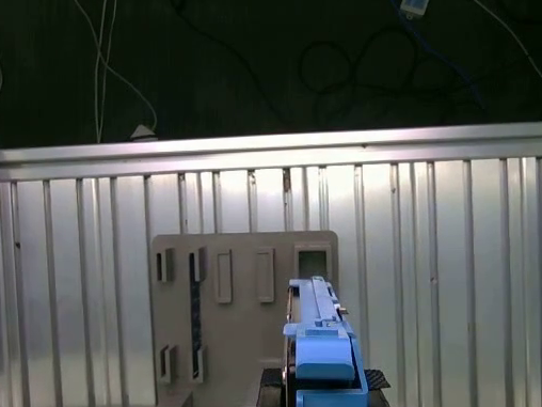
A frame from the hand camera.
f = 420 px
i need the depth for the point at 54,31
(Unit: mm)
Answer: approx. 1408 millimetres
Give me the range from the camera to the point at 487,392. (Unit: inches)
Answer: approx. 17.6 inches
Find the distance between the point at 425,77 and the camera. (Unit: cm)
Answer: approx. 128.7 centimetres
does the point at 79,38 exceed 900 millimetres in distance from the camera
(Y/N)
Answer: Y
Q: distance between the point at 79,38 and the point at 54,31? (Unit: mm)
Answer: approx. 86 millimetres
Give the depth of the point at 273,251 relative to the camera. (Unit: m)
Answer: approx. 0.459 metres
